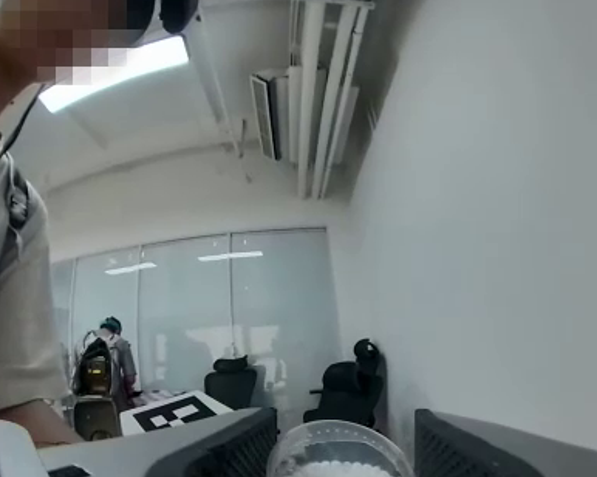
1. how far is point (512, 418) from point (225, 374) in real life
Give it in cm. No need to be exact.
203 centimeters.
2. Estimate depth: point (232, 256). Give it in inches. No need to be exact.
104 inches.
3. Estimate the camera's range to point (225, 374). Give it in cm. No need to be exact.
180 centimeters.
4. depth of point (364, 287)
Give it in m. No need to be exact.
2.27 meters.
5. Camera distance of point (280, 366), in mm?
2159 millimeters.
